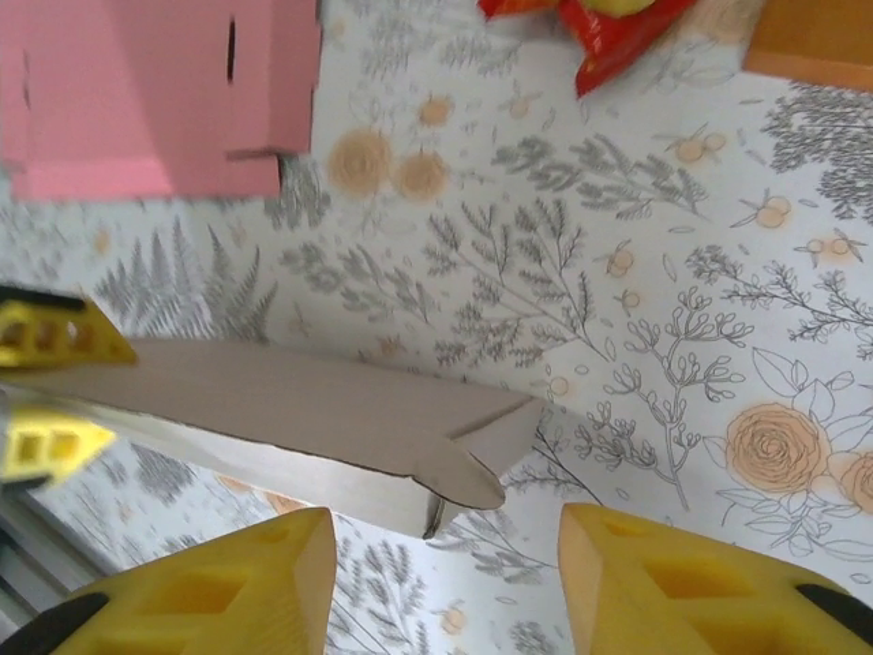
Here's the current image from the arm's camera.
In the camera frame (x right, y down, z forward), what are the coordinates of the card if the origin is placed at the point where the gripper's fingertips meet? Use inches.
(-1.7, -0.3, 3.4)
